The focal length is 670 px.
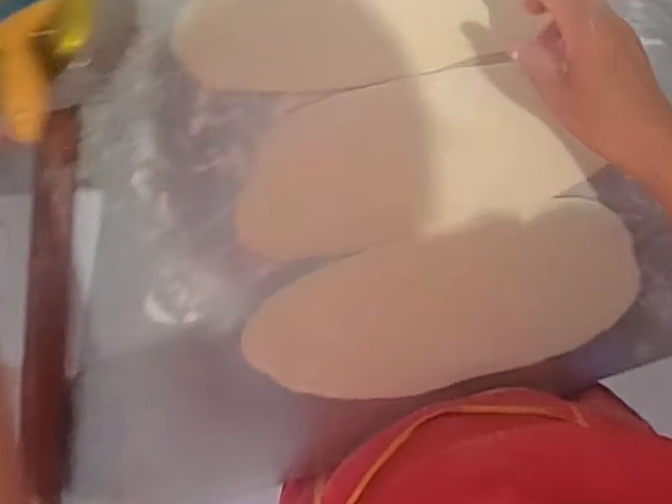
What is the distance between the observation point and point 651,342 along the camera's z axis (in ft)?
1.919

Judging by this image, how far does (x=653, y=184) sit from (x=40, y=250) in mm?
464

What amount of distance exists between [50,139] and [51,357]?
6.86 inches

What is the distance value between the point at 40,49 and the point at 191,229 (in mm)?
194

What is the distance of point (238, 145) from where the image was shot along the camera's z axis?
59.1 centimetres

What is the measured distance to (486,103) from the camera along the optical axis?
56.6 cm

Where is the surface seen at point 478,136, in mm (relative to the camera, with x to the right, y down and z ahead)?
(123, -101, 565)

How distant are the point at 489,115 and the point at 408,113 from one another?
0.241 feet

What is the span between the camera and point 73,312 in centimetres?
59.7

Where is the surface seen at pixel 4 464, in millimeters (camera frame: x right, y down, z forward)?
(-172, 109, 397)

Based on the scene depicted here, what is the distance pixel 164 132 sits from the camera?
589 millimetres

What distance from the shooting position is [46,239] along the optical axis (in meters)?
0.574

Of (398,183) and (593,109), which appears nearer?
(593,109)

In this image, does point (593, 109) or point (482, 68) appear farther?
point (482, 68)

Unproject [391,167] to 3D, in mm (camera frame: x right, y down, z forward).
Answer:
(48, -73, 566)

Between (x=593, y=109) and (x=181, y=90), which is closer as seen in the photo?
(x=593, y=109)

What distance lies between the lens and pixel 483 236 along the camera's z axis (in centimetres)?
56.6

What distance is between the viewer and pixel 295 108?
56.3 cm

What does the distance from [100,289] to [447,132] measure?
1.053 ft

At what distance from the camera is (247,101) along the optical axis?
587 millimetres

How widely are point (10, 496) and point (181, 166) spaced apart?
0.929ft
